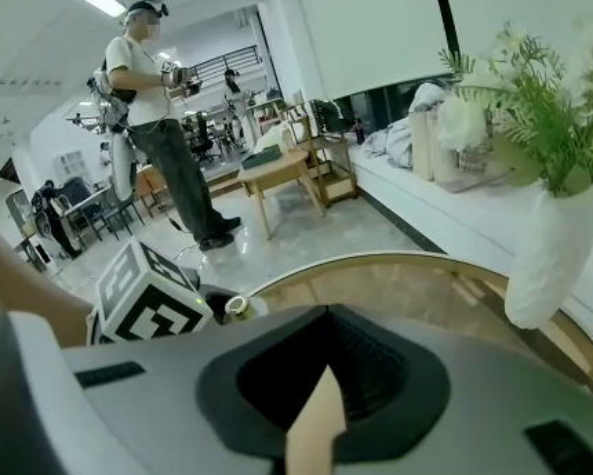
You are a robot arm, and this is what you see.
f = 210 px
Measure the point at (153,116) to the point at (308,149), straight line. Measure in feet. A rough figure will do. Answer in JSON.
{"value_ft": 3}
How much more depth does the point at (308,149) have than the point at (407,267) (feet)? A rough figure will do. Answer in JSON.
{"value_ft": 4}
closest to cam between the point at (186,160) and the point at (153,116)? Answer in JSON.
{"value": "point at (153,116)"}
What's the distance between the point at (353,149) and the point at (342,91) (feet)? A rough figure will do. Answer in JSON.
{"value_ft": 2}
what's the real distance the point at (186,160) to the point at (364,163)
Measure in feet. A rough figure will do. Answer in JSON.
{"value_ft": 4}
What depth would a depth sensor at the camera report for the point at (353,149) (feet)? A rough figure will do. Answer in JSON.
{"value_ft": 5}
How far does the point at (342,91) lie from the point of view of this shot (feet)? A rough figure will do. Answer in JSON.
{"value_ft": 5}
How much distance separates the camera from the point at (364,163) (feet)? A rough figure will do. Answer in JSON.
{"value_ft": 4}
